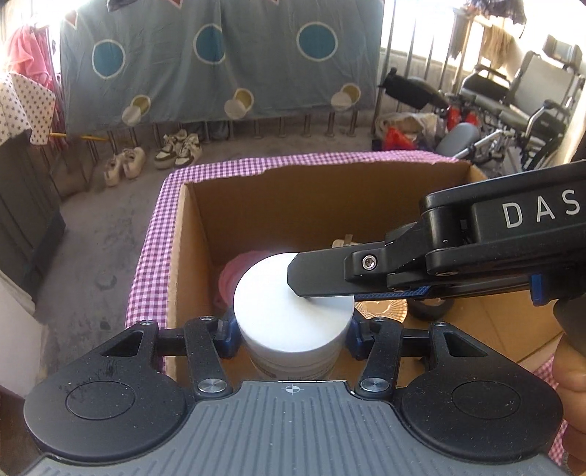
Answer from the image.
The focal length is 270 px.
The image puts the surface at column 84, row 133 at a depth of 1069 millimetres.
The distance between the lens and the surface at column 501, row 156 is 806 millimetres.
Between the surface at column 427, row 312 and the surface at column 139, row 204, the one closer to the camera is the surface at column 427, row 312.
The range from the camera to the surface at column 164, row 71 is 1007 millimetres.
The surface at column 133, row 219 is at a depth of 962 millimetres.
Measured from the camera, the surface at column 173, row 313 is 115 millimetres away.
